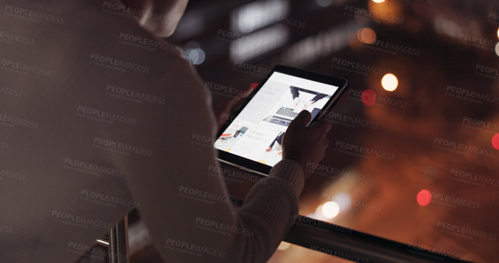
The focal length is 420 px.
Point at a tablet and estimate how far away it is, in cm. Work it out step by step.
Pixel: (274, 116)
Edges: (221, 161), (327, 75)
Apparent size = sqrt((327 - 221)^2 + (161 - 75)^2) = 136 px
True size: about 21.0 cm
Depth = focal length * true size / apparent size = 420 * 21.0 / 136 = 64.9 cm
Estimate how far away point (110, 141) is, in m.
0.415
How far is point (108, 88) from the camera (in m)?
0.410
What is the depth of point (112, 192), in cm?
46.1
